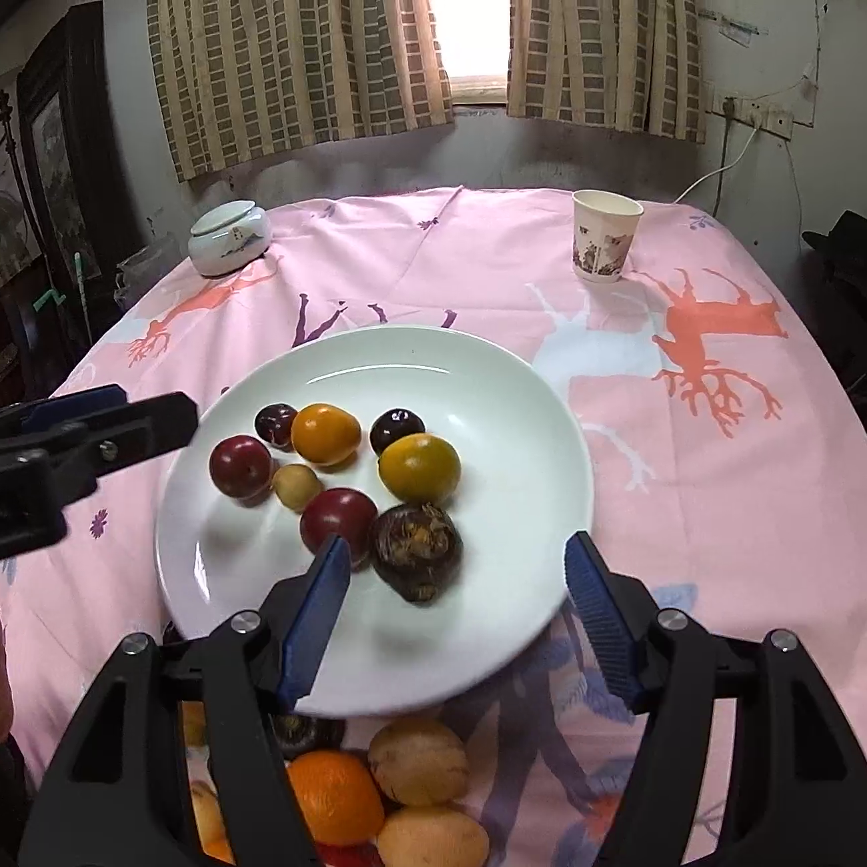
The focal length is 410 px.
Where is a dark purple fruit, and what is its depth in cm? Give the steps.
Location: (415, 543)
Endpoints: (380, 515), (451, 580)
Span in pixels = √((451 - 380)² + (580 - 515)²) = 96 px
True span ≈ 4.7 cm
Distance = focal length × true span / span in pixels = 410 × 4.7 / 96 = 20.1 cm
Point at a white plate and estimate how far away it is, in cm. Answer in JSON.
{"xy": [393, 657], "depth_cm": 17.2}
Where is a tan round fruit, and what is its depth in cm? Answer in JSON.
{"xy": [419, 763], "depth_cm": 12.1}
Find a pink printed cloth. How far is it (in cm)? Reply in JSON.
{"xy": [741, 492], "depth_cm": 20.9}
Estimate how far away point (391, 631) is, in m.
0.182
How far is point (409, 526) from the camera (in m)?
0.190
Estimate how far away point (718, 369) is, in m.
0.275
